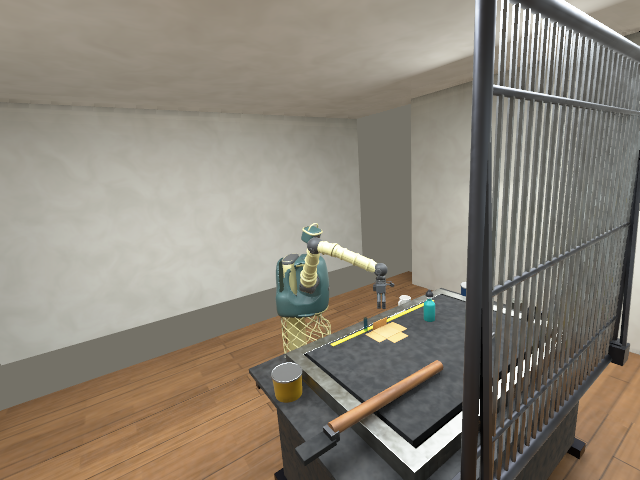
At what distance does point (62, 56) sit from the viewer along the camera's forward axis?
2381 millimetres

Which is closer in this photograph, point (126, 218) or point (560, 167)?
point (560, 167)

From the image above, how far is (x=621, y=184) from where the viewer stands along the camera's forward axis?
1420 millimetres

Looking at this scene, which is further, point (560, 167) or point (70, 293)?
point (70, 293)

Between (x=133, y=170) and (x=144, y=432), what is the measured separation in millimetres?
3212

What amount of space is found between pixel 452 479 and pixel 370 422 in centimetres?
36.5

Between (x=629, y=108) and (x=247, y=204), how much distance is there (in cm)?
460.2

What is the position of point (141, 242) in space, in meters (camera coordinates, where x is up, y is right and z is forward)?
(-0.035, -2.523, 4.373)

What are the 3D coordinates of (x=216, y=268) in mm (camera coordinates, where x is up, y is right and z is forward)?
(-463, -1681, 5025)

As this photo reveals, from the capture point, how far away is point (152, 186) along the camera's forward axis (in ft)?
14.291

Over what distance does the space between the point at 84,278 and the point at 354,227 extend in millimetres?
4636

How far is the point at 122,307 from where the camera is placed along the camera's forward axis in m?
4.350

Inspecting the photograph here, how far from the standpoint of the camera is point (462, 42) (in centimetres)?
267.0

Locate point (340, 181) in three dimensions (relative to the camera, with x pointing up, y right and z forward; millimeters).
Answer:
(1172, 411, 6195)

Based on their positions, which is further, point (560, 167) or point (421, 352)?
point (421, 352)

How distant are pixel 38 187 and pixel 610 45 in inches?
200.73

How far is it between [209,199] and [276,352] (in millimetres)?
2598

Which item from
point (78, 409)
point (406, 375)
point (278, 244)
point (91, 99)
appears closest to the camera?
point (406, 375)

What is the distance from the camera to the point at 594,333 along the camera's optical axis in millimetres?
1508

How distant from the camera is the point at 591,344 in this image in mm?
1524

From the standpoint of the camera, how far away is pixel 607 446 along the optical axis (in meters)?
2.143

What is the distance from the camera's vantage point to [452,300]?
2.447 metres

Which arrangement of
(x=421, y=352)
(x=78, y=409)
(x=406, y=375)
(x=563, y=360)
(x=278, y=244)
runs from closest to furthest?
(x=563, y=360)
(x=406, y=375)
(x=421, y=352)
(x=78, y=409)
(x=278, y=244)
